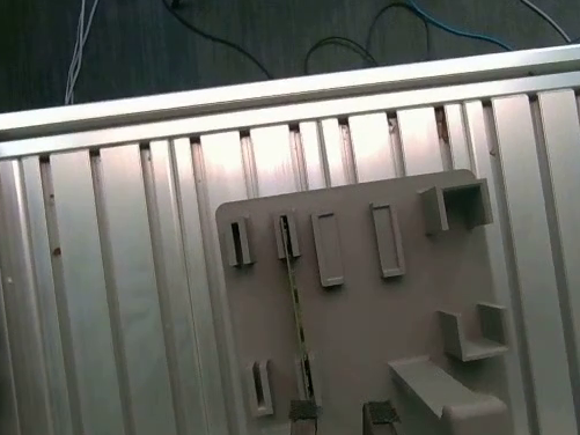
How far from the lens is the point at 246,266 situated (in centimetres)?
35.5

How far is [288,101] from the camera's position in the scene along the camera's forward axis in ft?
1.237

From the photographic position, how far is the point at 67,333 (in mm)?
358

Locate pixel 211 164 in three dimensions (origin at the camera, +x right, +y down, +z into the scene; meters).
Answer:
(-0.062, -0.041, 0.370)

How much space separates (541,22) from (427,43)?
1.096ft

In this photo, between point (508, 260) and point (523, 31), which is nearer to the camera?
point (508, 260)

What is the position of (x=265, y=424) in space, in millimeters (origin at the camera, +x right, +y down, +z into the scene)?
(-19, 158, 343)

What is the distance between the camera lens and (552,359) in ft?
1.153

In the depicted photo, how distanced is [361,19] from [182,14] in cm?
48.3

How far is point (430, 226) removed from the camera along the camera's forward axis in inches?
13.57

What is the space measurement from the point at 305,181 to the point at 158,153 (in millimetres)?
118

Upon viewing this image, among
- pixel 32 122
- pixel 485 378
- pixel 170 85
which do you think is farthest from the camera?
pixel 170 85

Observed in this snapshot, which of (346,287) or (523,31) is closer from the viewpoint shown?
(346,287)

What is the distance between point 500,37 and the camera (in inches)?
50.00

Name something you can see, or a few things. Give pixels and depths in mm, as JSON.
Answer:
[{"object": "grey fixture plate", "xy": [406, 309], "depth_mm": 349}, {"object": "slotted aluminium table", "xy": [95, 309], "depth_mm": 360}]

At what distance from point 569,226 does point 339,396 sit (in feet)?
0.758

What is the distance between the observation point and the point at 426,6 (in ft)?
4.181

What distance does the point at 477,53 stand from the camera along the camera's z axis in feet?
4.153
